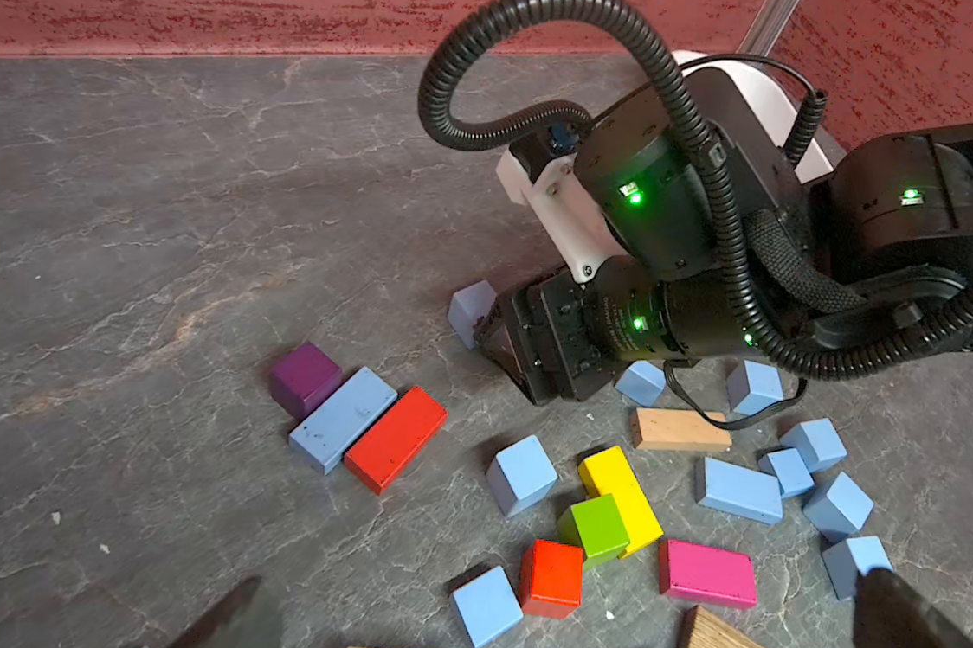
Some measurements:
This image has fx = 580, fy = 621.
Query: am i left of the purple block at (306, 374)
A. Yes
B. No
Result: B
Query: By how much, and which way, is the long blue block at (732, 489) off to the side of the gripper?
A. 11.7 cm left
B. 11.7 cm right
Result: B
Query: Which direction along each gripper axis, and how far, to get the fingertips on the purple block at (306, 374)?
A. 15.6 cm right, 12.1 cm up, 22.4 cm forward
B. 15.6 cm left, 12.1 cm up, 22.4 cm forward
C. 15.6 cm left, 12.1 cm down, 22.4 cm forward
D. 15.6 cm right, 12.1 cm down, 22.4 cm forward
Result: C
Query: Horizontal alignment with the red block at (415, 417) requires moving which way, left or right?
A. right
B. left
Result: B
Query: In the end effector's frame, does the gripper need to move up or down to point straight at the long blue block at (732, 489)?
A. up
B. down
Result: B
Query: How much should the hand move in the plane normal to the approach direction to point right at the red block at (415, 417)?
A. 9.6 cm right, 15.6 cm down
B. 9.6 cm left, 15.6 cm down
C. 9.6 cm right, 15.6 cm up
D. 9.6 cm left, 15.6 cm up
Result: B
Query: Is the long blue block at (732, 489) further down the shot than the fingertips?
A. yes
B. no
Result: B
